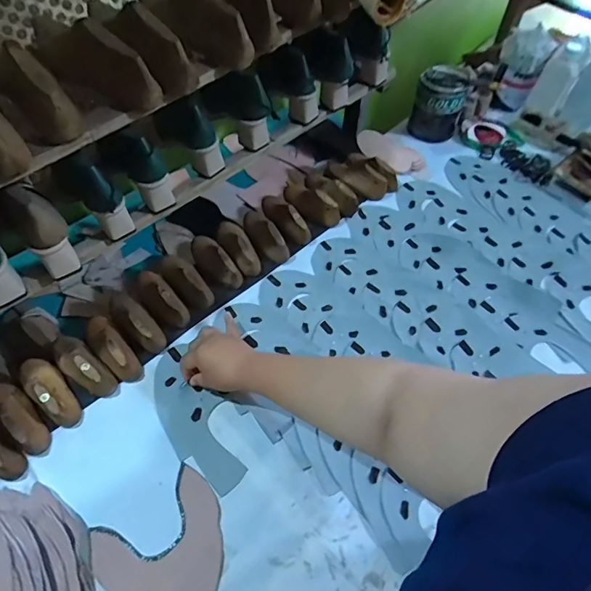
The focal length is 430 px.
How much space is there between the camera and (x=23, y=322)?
0.76 m

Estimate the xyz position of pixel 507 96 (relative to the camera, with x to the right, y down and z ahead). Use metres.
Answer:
(0.500, -0.469, 1.022)

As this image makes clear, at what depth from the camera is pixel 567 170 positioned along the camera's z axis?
88.8 cm

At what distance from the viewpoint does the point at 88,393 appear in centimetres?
68.1

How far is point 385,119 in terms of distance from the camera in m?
1.65

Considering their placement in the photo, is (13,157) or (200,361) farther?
(200,361)

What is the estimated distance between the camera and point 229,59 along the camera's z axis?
625 mm

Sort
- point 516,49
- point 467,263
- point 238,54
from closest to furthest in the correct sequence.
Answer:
point 238,54, point 467,263, point 516,49

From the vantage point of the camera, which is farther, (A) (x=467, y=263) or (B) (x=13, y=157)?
(A) (x=467, y=263)

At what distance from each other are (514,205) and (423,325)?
364 mm

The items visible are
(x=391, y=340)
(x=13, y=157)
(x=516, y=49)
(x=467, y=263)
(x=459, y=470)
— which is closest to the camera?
(x=459, y=470)

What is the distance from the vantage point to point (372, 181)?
0.89 m

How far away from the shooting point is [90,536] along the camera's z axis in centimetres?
57.5

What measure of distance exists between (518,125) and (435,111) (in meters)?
0.22

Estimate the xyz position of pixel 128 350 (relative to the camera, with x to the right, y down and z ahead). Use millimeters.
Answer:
(-269, 88, 696)

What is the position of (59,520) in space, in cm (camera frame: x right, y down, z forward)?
(-30.9, 29.4, 56.7)

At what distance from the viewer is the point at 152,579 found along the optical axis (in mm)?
550

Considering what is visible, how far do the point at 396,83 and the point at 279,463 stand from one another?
1.35 metres

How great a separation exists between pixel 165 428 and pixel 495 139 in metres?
0.93

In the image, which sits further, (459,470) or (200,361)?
(200,361)

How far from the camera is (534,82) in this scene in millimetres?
1046

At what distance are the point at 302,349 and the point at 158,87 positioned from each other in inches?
17.27

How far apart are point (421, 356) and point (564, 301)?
0.29 metres
